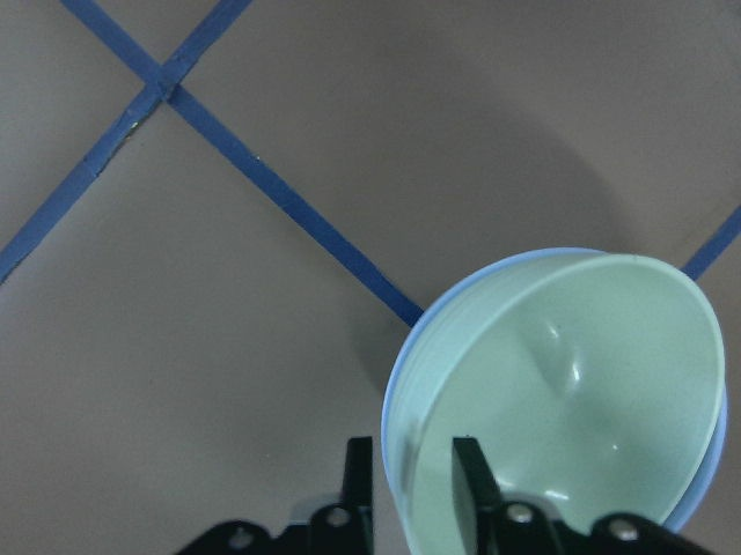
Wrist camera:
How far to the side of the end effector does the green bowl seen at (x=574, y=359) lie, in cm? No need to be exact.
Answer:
right: 8
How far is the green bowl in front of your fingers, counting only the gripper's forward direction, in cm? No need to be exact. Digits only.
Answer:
8
